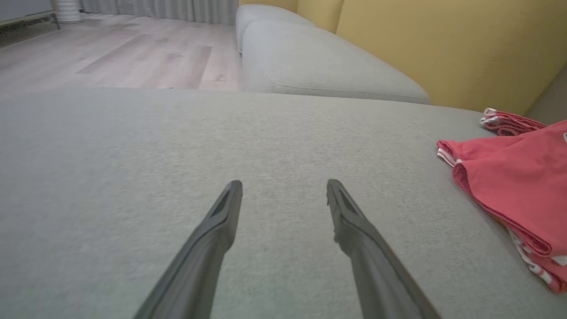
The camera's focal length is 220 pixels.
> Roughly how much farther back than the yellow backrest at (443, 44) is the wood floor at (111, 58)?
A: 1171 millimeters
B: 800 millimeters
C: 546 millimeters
B
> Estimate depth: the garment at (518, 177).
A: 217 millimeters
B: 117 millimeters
A
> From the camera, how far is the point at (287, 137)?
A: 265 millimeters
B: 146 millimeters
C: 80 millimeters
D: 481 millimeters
A
